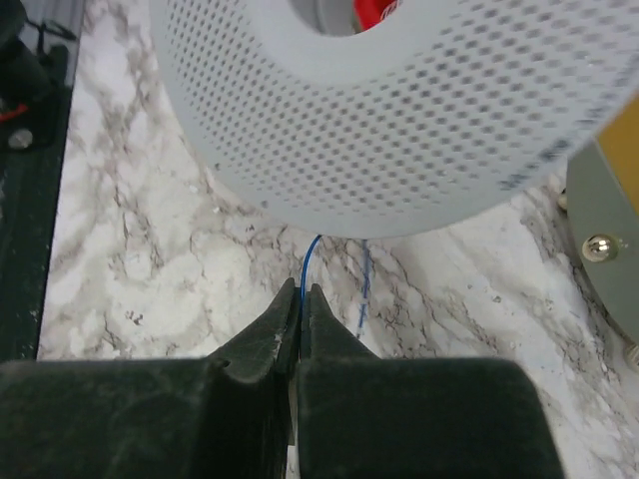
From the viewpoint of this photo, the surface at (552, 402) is 30.7 centimetres away.
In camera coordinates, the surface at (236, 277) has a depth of 37.7 centimetres.
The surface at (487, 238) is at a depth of 37.9 centimetres.
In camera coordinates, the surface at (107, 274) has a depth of 38.7 centimetres.
